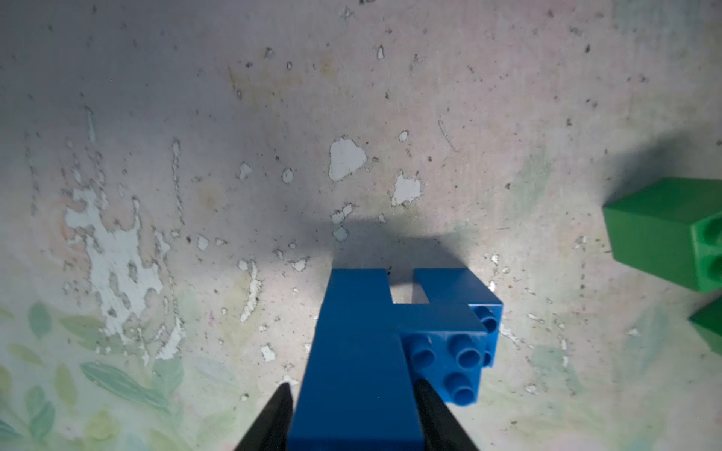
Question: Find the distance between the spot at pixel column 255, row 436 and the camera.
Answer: 0.07 meters.

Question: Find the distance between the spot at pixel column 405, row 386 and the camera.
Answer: 0.07 meters.

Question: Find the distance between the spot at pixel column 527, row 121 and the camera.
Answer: 0.12 meters.

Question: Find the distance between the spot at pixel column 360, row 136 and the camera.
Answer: 0.13 meters.

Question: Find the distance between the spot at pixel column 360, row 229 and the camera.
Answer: 0.14 meters.

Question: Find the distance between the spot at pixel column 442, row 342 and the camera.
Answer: 0.09 meters.

